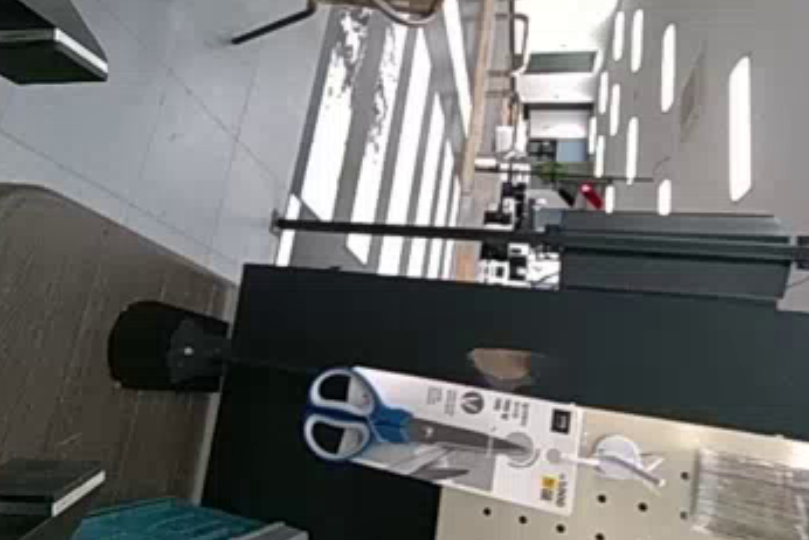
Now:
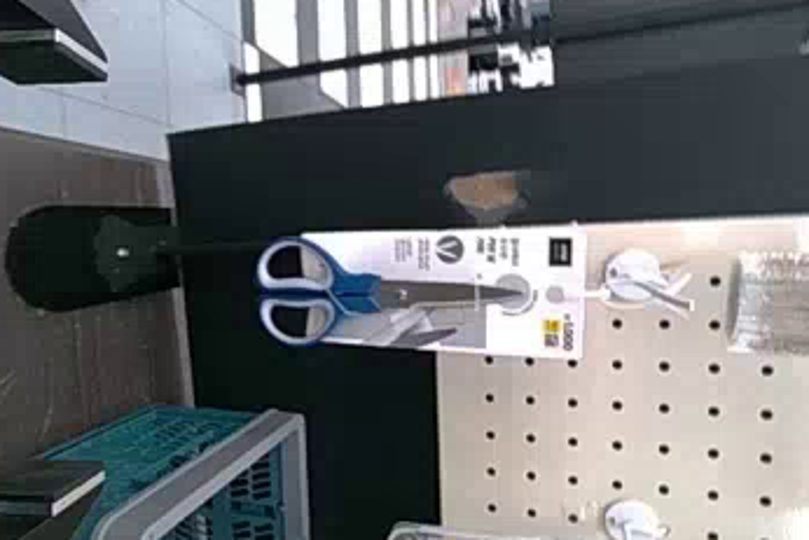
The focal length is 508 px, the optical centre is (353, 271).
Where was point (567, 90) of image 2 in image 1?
[576, 296]
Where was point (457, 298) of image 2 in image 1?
[473, 443]
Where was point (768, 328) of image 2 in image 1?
[721, 514]
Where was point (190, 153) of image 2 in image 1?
[260, 282]
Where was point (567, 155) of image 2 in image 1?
[570, 348]
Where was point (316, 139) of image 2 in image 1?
[368, 293]
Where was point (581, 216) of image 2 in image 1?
[578, 399]
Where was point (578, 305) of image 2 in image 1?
[572, 468]
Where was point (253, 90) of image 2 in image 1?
[288, 234]
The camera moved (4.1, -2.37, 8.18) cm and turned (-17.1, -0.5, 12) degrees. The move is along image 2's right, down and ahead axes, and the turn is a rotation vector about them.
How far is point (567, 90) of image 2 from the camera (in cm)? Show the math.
Match in image 1: (576, 296)
Lens distortion: small
With the camera's turn undone = (576, 296) rotated by (17.1, 0.5, -12) degrees = (575, 92)
Shift in x = 575 - 567 = 8 px, too small to triangulate
Depth by eye: about 38.0 cm
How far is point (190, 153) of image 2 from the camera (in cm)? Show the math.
Match in image 1: (260, 282)
Lens distortion: small
With the camera's turn undone = (260, 282) rotated by (17.1, 0.5, -12) degrees = (250, 148)
Shift in x = 250 - 190 = 60 px
Pixels from centre = 250 - 353 = -103 px
Depth = (focal length * move right - pixels from centre * move ahead) / shift = (508 * 4.1 - (-103) * 8.18) / 60 = (2082.8 - (-842.54)) / 60 = 2925.34 / 60 = 48.8 cm
